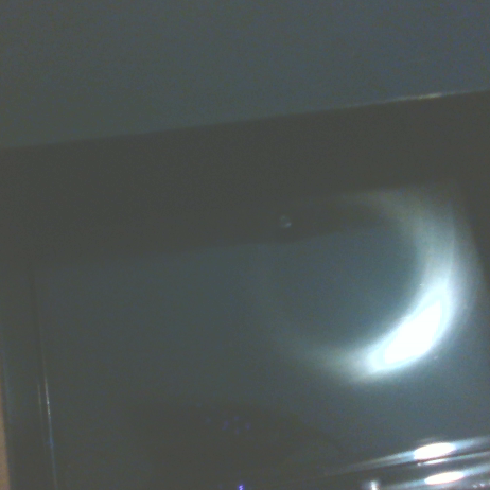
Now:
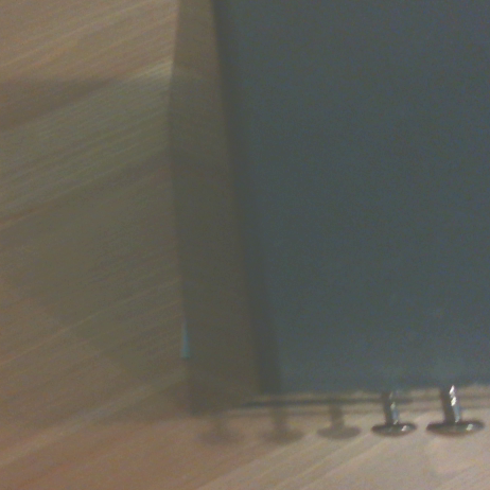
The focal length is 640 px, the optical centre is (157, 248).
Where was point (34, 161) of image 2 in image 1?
out of view
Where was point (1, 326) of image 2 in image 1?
out of view
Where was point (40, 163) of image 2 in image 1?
out of view
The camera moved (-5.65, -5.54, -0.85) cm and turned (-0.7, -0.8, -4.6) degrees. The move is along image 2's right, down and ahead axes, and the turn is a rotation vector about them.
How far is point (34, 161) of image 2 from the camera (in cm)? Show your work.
Match in image 1: out of view, so can't triangulate
Depth by eye ≈ 32.4 cm
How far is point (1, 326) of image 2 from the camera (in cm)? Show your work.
Match in image 1: out of view, so can't triangulate
Depth by eye ≈ 30.2 cm
